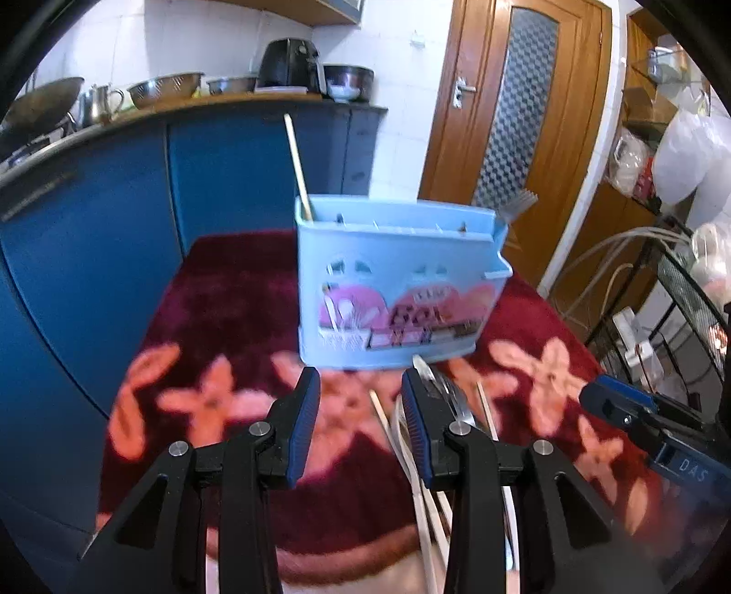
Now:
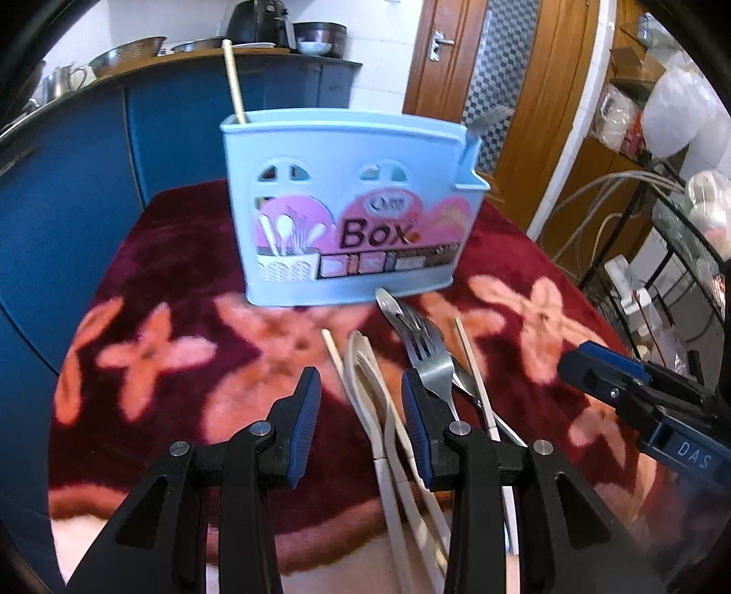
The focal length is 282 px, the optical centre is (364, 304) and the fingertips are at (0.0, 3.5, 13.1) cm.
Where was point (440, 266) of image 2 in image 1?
[466, 335]
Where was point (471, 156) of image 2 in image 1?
[498, 241]
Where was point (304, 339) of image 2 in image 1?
[354, 399]
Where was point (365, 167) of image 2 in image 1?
[416, 265]
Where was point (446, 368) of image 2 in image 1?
[467, 420]
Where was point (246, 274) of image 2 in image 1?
[302, 338]
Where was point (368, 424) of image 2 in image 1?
[409, 468]
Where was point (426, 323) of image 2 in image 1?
[454, 387]
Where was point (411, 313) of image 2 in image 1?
[442, 377]
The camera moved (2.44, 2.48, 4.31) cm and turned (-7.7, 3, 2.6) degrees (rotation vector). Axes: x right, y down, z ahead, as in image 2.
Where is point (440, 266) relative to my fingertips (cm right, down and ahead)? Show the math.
Same point in image 1: (466, 335)
Lens distortion: too large to triangulate
Depth ≈ 23.9 cm
Right of the camera ≈ 6.6 cm
Down from the camera ≈ -3.4 cm
From the fingertips = (right, down, depth) − fingertips = (6.6, -3.4, 23.9) − (0.0, 3.5, 13.1) = (6.6, -6.9, 10.8) cm
Between the fingers? no
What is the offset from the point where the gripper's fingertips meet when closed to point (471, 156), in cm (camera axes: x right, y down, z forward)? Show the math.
Same point in image 1: (498, 241)
Lens distortion: too large to triangulate
Depth ≈ 20.6 cm
Right of the camera ≈ 9.2 cm
Down from the camera ≈ -12.8 cm
From the fingertips = (right, down, depth) − fingertips = (9.2, -12.8, 20.6) − (0.0, 3.5, 13.1) = (9.2, -16.3, 7.5) cm
Between the fingers? no
